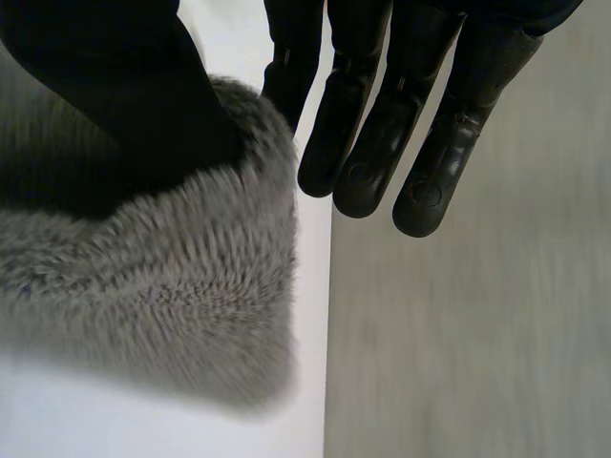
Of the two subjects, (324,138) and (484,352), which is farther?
(484,352)

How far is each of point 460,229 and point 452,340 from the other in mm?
172

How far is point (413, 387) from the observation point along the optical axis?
0.563m

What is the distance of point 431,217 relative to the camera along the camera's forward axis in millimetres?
116

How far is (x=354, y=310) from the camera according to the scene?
626mm

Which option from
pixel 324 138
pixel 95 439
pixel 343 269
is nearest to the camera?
pixel 324 138

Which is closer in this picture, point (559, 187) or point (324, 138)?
point (324, 138)

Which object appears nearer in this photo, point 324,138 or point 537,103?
point 324,138

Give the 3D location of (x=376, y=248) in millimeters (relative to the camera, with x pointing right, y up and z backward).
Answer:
(127, -39, -641)

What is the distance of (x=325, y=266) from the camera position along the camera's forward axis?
628mm

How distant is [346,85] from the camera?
130 millimetres

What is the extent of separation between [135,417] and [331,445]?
0.436 meters

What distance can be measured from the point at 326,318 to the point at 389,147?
1.743 ft

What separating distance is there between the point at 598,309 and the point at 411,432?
309mm

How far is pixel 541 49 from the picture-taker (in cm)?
62.4

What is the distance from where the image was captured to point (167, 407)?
268 millimetres

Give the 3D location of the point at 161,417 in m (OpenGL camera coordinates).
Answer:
(-0.098, -0.134, -0.261)

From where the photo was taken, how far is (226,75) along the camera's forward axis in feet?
1.182

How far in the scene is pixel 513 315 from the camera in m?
0.539

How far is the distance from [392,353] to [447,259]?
171mm

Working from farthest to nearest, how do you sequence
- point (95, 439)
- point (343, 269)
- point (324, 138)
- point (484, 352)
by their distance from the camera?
point (343, 269) > point (484, 352) > point (95, 439) > point (324, 138)

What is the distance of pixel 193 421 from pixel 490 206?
518 millimetres

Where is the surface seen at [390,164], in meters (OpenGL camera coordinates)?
(0.029, 0.020, -0.125)
